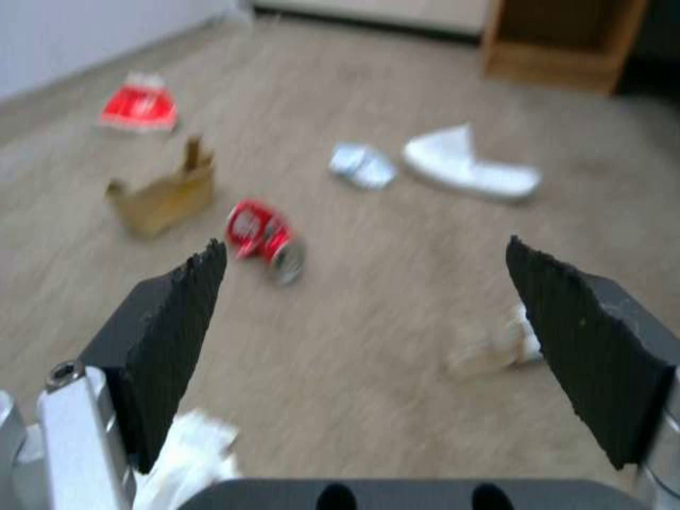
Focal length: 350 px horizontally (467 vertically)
[request] depth from camera for the spot at (x=450, y=338)
A rough figure will do.
[reply] 45 centimetres.
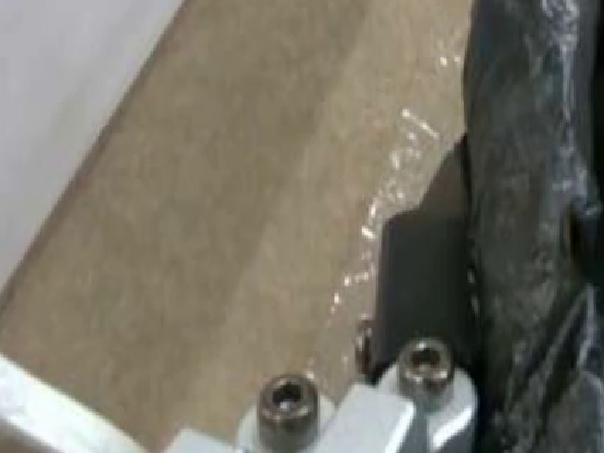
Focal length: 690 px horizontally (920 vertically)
[request] depth from camera for the spot at (x=389, y=74)
A rough figure will do.
[reply] 60 centimetres.
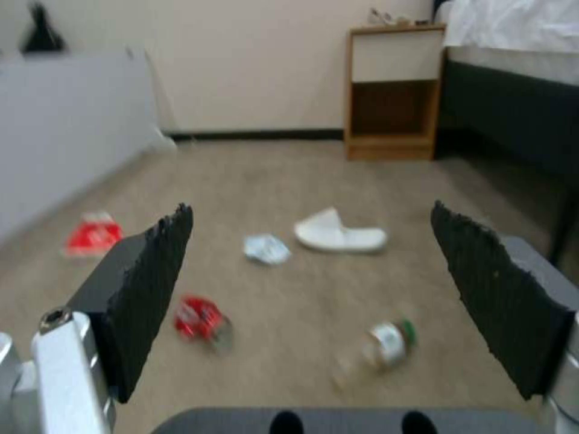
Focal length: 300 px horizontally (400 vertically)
[request] depth from camera for the spot at (x=195, y=105)
A rough figure will do.
[reply] 176 centimetres.
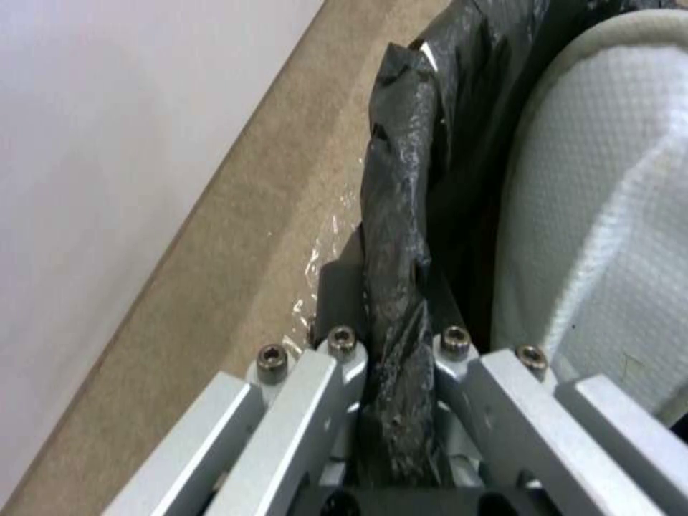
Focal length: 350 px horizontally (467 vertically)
[request] depth from camera for the spot at (x=64, y=366)
A rough figure will do.
[reply] 40 centimetres.
